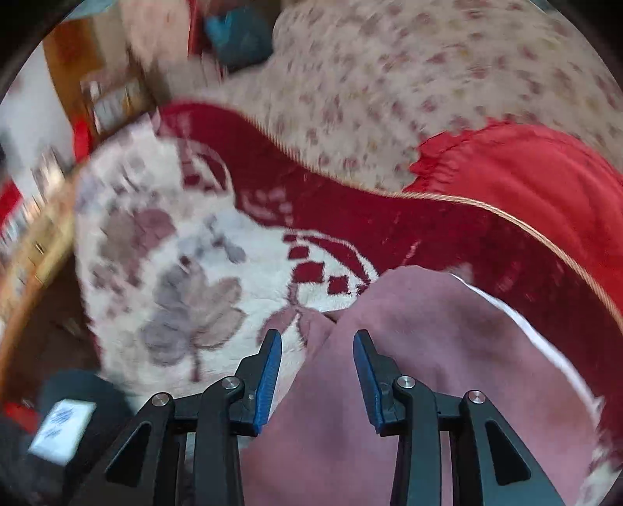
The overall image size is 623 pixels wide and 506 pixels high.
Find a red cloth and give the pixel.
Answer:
(526, 167)

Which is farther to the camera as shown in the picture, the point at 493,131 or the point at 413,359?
the point at 493,131

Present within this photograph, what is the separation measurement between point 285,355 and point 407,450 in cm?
15.0

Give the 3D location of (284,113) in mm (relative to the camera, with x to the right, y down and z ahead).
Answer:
(-55, -312, 382)

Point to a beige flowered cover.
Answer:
(428, 78)

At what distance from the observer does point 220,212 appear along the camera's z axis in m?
0.305

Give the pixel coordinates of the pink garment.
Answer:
(409,370)

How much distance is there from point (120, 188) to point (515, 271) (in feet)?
1.658

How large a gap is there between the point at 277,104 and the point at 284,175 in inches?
7.66

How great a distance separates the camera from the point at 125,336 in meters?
0.211

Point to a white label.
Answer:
(62, 428)

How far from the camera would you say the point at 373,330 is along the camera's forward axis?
15.7 cm

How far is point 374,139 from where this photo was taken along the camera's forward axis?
349mm

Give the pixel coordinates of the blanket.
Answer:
(175, 253)

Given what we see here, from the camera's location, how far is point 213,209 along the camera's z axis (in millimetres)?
312

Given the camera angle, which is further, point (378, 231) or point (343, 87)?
point (343, 87)

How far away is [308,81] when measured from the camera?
0.395 m

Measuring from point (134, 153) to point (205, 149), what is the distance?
0.468 feet

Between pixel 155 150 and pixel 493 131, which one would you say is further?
pixel 155 150

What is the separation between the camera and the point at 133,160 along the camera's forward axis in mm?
286

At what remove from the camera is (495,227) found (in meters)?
0.160

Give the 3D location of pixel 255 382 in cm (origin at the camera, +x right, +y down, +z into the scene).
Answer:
(-2.1, 3.8, 7.9)
